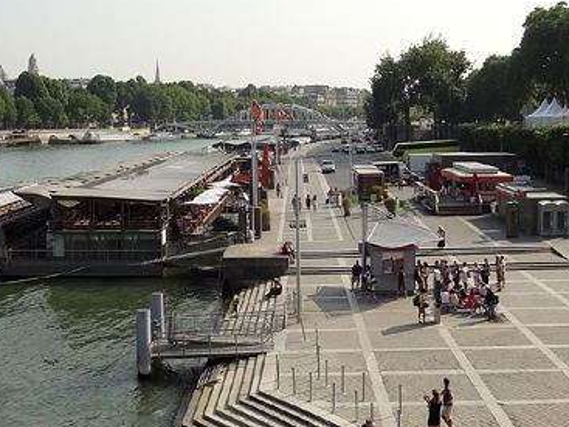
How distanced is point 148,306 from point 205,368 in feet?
38.3

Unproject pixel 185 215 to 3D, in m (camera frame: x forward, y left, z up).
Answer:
(59.74, 6.69, -0.11)

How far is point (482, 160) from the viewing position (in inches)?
3136

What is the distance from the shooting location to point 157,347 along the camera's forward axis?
105 feet

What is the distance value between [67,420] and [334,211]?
141 ft

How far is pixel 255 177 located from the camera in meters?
53.2

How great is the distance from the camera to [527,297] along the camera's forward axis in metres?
38.7

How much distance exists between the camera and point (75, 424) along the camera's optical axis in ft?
88.8

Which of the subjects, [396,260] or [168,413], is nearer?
[168,413]

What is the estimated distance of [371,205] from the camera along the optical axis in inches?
2681

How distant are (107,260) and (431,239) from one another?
19873 millimetres

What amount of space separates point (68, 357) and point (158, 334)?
4.04m

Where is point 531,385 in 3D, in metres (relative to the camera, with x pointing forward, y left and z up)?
(26.74, -7.32, -5.13)

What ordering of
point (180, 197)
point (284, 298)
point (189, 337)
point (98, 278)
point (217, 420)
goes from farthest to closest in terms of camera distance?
1. point (180, 197)
2. point (98, 278)
3. point (284, 298)
4. point (189, 337)
5. point (217, 420)

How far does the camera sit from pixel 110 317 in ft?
132

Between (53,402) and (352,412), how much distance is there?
33.8 feet

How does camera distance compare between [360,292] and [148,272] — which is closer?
[360,292]

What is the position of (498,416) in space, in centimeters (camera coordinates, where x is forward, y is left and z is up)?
(2420, -577, -549)

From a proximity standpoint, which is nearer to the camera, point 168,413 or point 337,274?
point 168,413

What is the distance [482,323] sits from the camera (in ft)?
112

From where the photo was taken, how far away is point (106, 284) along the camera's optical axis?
47.6 m

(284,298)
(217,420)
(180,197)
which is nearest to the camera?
(217,420)

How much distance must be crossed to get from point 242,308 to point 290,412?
1353 cm
